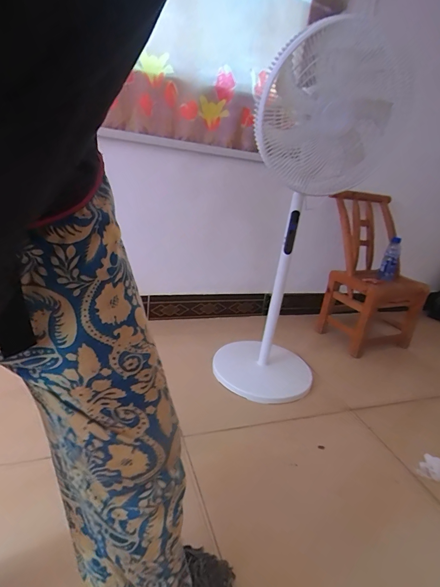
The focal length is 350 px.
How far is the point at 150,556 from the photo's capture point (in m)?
0.444

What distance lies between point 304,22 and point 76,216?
1.498m

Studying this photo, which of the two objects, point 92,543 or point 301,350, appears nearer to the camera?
point 92,543

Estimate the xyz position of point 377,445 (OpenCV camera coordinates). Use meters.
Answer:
(0.488, 0.472, 1.079)

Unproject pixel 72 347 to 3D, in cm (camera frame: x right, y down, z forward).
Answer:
(-15.2, 5.6, 35.9)

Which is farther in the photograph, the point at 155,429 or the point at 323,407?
the point at 323,407

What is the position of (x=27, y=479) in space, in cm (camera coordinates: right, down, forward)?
(-45.6, 43.9, 82.3)

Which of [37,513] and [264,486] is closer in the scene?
[37,513]

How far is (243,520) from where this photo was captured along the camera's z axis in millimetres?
895

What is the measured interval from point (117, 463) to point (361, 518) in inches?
29.63

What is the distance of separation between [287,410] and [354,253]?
1.088m

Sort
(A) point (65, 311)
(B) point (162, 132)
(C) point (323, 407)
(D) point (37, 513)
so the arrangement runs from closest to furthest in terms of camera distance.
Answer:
1. (A) point (65, 311)
2. (D) point (37, 513)
3. (C) point (323, 407)
4. (B) point (162, 132)

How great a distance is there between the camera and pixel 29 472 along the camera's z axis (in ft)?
2.744

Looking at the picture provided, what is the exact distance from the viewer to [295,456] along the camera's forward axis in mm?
1014

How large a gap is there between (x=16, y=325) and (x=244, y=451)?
0.839m

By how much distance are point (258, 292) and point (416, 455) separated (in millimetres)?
1070

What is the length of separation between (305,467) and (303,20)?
1619 mm

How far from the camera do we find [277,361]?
4.727ft

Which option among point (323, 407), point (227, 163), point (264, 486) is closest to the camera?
point (264, 486)

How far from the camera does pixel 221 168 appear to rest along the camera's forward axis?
170.8 cm

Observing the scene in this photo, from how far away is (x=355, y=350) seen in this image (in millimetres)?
1663

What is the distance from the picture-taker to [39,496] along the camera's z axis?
2.659ft

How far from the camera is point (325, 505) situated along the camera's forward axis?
878 mm
